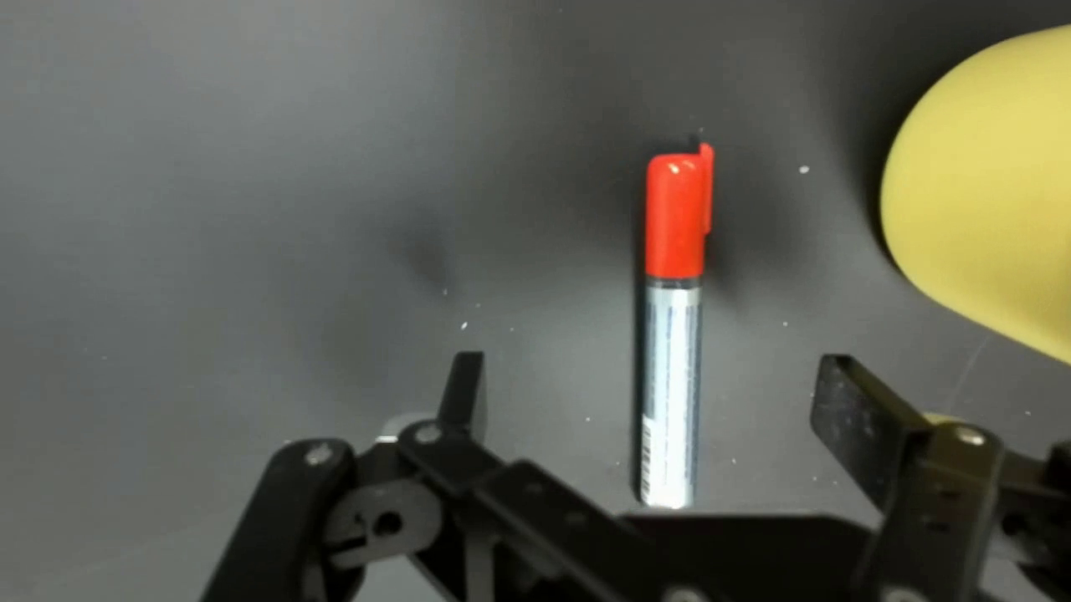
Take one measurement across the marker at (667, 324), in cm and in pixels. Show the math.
Real size ≈ 1.8 cm
Edge pixels: (645, 324), (701, 326)
Size in the image = sqrt((701 - 645)^2 + (326 - 324)^2) = 56 px
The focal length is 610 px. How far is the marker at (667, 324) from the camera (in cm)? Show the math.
Depth = focal length * real size / size in the image = 610 * 1.8 / 56 = 19.6 cm
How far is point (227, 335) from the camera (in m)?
0.203
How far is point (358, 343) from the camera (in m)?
0.206
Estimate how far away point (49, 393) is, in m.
0.205
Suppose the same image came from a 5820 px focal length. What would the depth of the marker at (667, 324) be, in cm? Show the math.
Depth = focal length * real size / size in the image = 5820 * 1.8 / 56 = 187.1 cm
